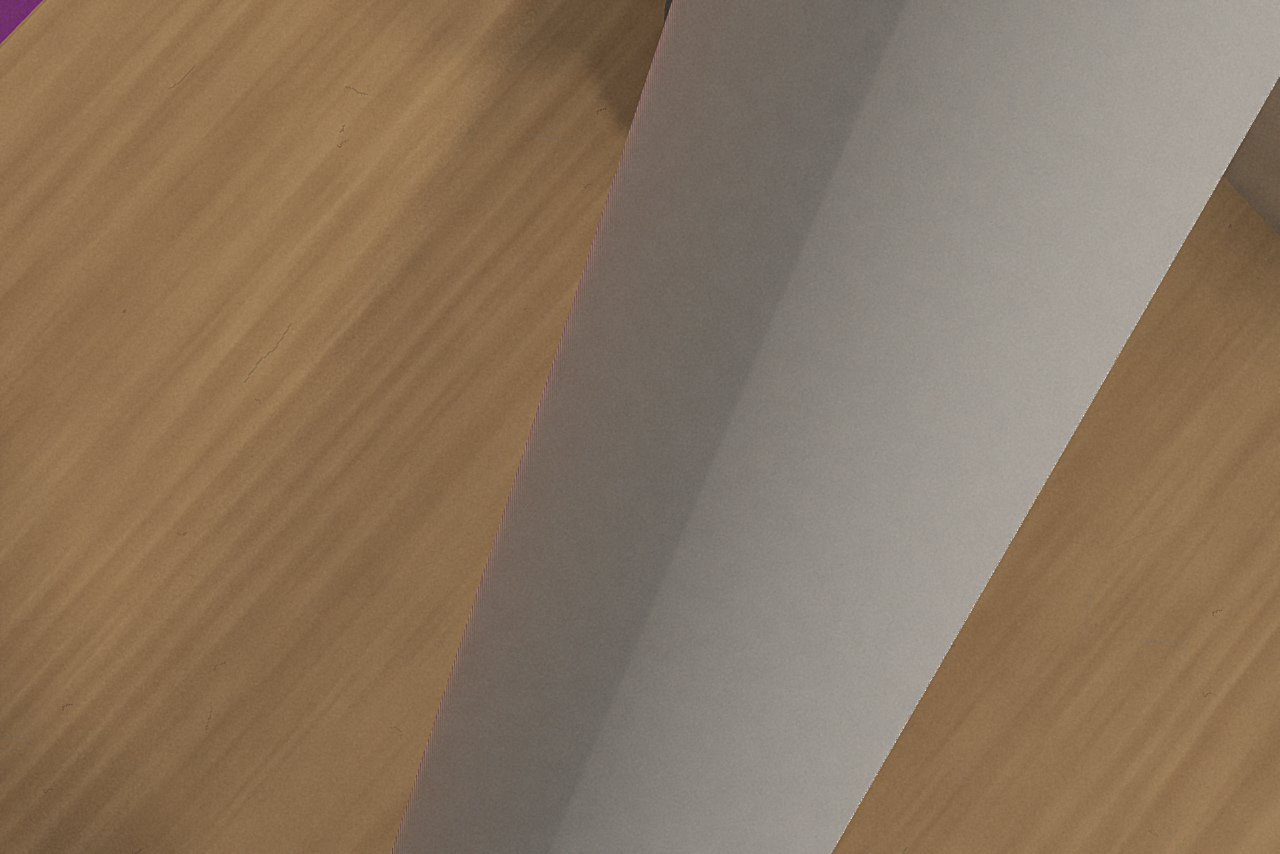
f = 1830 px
- Would you say the surface at (x=70, y=605) lies more than 28 centimetres from where the camera is? Return a boolean.
- True
- Would you say the surface at (x=1267, y=167) lies more than 20 centimetres from where the camera is? Return a boolean.
- True
- Would you say the surface at (x=1235, y=165) lies more than 20 centimetres from where the camera is? Return a boolean.
- True
- Would you say the surface at (x=798, y=287) lies more than 9.1 centimetres from where the camera is? Return a boolean.
- True
- Would you say the surface at (x=611, y=304) lies more than 50 centimetres from where the camera is? Return a boolean.
- False
- Would you say the surface at (x=898, y=365) lies more than 8 centimetres from where the camera is? Return a boolean.
- True
- Report the depth value at the surface at (x=733, y=831). Roughly is fine. Spell it out.
- Twenty-three centimetres.
